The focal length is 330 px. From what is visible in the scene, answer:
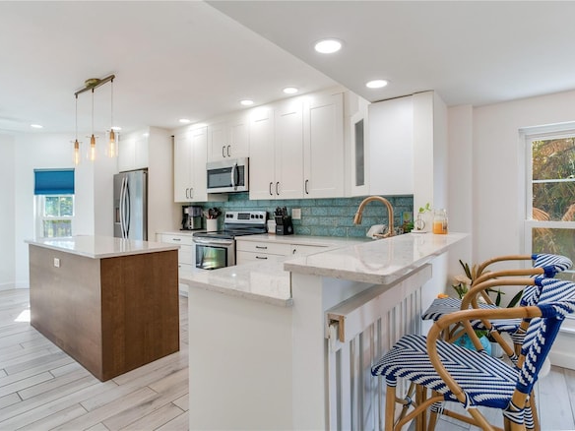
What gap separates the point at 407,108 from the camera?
2.69 m

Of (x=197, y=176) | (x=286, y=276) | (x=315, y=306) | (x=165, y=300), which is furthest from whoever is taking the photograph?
(x=197, y=176)

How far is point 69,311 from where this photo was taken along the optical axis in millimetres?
2692

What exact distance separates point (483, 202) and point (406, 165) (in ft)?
3.27

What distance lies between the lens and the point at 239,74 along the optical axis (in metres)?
2.93

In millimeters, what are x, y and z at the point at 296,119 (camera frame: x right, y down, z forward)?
(98, -1040, 3582)

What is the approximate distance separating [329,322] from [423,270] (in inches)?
40.1

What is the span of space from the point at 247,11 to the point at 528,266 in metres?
3.13

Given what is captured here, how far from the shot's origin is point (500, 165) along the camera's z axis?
305cm

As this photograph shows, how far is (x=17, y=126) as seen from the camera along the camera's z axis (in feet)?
15.5

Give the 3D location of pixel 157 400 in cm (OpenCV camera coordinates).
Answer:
(-84, 119, 210)

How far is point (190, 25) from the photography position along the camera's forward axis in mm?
2125

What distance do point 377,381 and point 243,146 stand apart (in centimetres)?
314

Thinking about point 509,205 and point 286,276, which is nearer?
point 286,276

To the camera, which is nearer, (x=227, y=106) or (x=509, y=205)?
(x=509, y=205)

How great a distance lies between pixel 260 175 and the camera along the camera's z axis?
3.91 meters

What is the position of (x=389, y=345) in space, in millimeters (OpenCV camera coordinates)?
(510, 656, 1676)

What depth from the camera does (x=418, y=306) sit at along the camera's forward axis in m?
2.19

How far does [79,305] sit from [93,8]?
6.90 feet

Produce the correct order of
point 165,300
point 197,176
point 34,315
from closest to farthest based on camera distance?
point 165,300
point 34,315
point 197,176

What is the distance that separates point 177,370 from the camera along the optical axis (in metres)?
2.50

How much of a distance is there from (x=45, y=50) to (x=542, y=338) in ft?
11.0

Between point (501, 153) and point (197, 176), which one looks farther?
point (197, 176)
